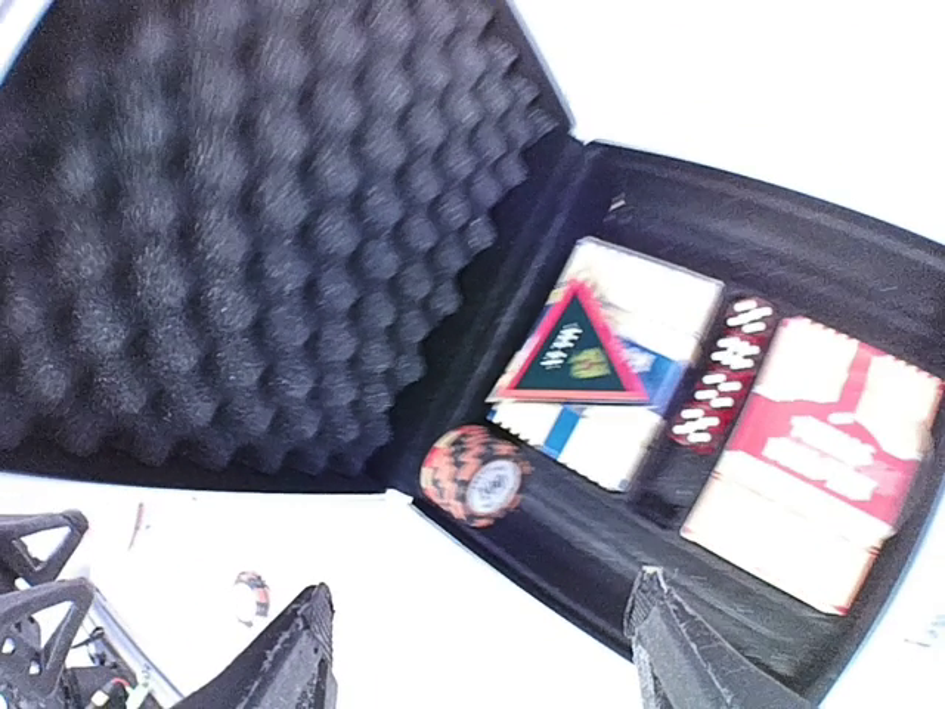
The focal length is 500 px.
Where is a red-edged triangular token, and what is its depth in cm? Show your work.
Position in the image: (576, 362)
Edges: (572, 282), (572, 402)
Size in pixels = 402 - 282 = 120 px
Real size ≈ 5.0 cm
Distance from the camera = focal length × real size / size in pixels = 500 × 5.0 / 120 = 20.8 cm
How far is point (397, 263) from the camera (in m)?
0.19
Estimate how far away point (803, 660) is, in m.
0.14
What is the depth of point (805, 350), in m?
0.16
